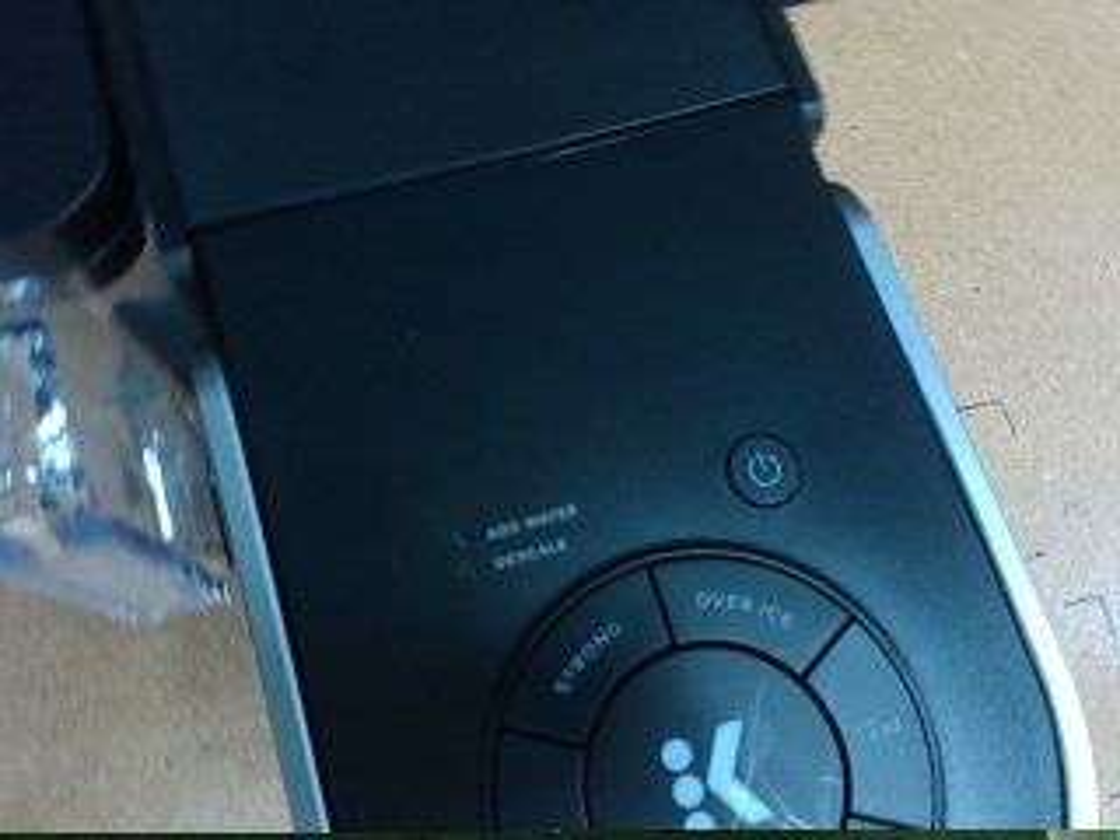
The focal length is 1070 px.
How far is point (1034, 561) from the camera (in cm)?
49.5
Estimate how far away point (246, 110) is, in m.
0.183
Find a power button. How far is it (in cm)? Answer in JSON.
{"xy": [764, 467], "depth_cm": 17.3}
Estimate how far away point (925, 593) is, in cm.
16.9
